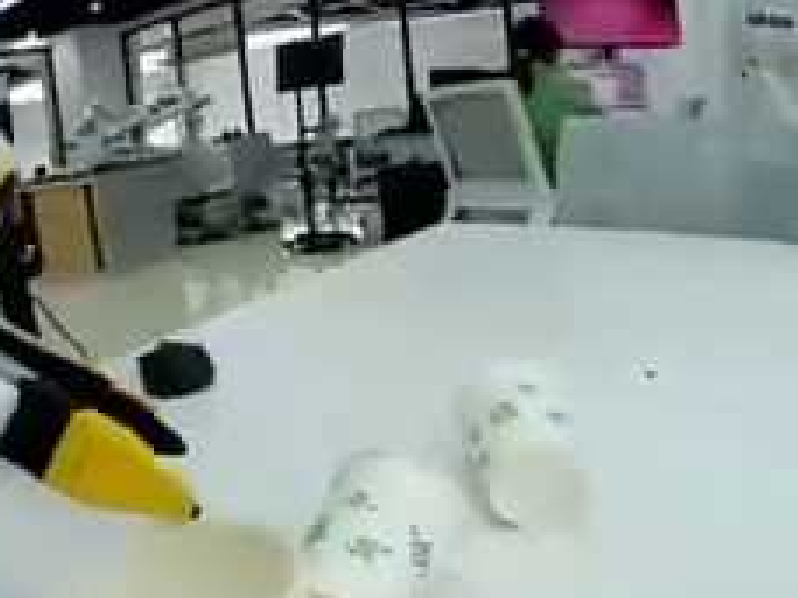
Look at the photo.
longest extent of the white paper cup near [516, 438]:
93 millimeters.
object width the white paper cup near [516, 438]:
53 millimeters.
viewer distance to the white paper cup near [516, 438]:
383 millimeters.
